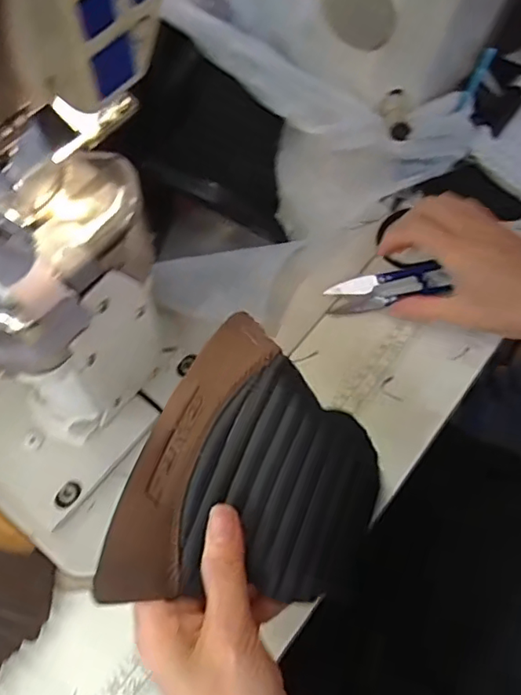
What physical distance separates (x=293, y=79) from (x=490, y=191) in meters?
0.188

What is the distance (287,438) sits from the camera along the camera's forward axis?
0.288 metres

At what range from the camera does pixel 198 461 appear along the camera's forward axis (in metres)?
0.282

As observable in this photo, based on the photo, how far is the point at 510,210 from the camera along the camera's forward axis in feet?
1.472

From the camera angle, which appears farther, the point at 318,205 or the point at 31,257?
the point at 318,205

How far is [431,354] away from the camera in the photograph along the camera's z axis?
1.320ft

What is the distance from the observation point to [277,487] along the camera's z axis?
28.3 cm

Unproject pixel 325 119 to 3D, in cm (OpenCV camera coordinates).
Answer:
(4.5, -16.0, 39.2)

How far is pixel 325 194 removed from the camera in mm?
430

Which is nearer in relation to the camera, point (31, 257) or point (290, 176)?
point (31, 257)

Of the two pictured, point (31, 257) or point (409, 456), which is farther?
point (409, 456)

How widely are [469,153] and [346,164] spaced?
104 mm

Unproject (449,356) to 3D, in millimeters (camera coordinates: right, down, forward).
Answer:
(135, 6, 400)

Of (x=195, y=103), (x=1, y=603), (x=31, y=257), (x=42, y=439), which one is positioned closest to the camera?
(x=31, y=257)

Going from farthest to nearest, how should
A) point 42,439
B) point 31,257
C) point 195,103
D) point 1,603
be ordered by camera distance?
point 195,103 → point 42,439 → point 1,603 → point 31,257

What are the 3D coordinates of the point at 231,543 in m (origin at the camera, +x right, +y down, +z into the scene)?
(-0.014, 0.090, 0.256)

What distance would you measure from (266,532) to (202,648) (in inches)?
2.34

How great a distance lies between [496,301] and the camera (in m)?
0.351

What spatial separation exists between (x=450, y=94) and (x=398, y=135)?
7.1cm

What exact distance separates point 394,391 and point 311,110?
0.673ft

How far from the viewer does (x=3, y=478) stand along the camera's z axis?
1.160 feet

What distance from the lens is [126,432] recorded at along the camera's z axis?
1.219 feet

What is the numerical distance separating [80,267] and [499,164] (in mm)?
367
